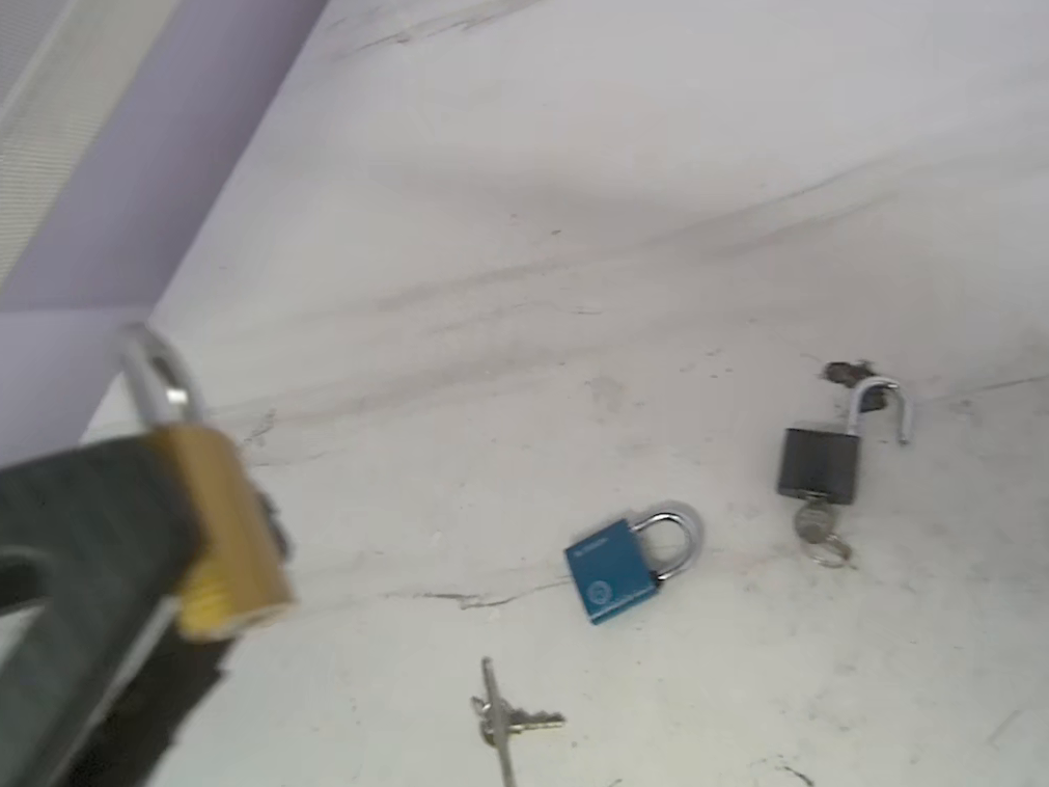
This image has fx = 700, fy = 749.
Q: Which side should I shove the black padlock near (x=821, y=454) from, right or left, so it slides out of the frame across the closer side edge?
A: left
Q: Turn this photo 90° to the right: does the blue padlock near (x=613, y=575) end up above or below the black padlock near (x=821, y=454)?
A: above
